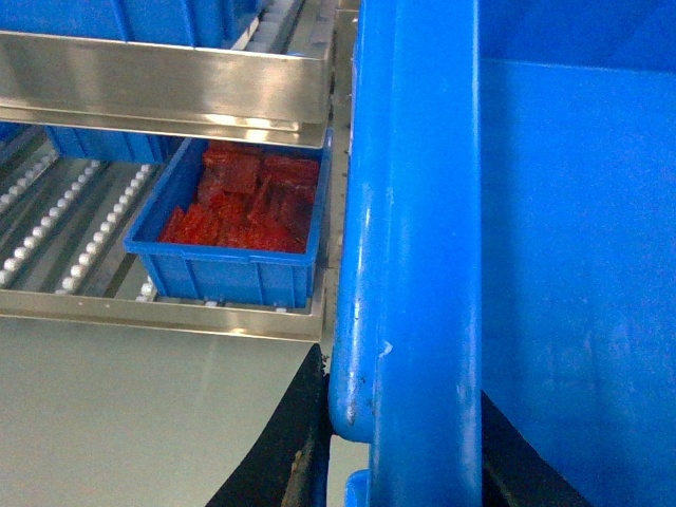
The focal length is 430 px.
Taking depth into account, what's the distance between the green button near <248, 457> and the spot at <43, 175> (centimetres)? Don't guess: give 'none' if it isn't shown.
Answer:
none
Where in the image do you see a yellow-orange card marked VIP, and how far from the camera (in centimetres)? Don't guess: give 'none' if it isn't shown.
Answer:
none
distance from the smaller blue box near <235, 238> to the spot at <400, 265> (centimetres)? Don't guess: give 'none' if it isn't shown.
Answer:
91.7 cm
